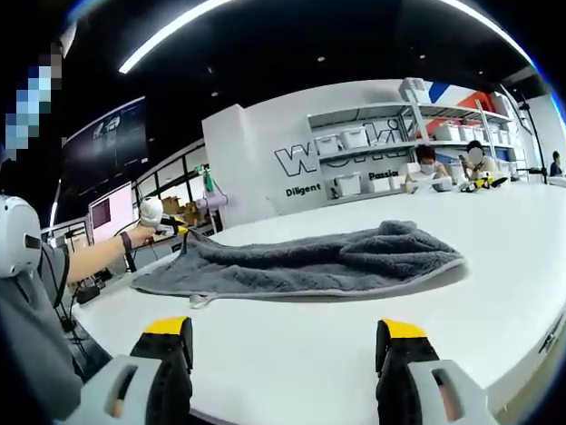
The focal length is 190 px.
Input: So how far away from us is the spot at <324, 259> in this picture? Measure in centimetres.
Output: 25.9 cm or so.
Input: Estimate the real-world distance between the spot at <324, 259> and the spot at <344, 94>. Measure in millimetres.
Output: Best guess: 3123 mm.
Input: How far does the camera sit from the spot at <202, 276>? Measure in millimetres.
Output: Close to 316 mm.
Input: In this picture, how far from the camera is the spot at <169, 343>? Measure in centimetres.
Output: It's 6.1 cm away.
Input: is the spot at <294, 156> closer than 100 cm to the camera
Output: no
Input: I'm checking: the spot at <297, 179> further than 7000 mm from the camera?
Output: no
